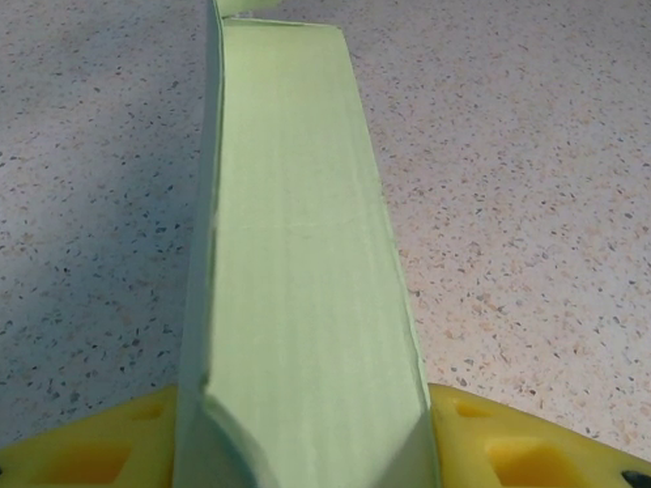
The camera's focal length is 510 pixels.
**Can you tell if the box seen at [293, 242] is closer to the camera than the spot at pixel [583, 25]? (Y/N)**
Y.

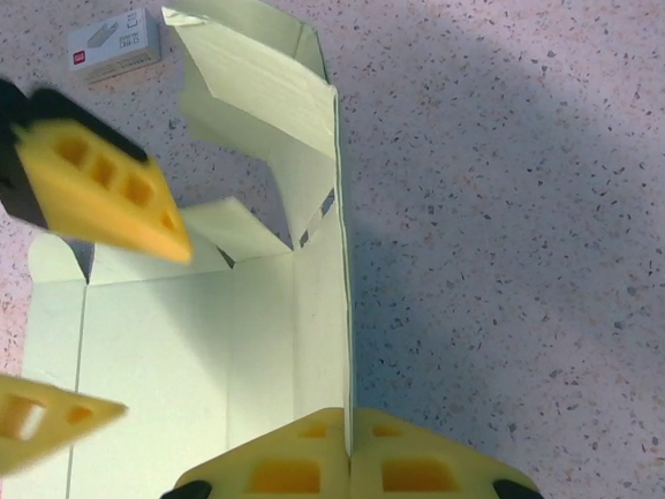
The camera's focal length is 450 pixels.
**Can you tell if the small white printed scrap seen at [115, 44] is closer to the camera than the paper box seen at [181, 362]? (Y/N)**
N.

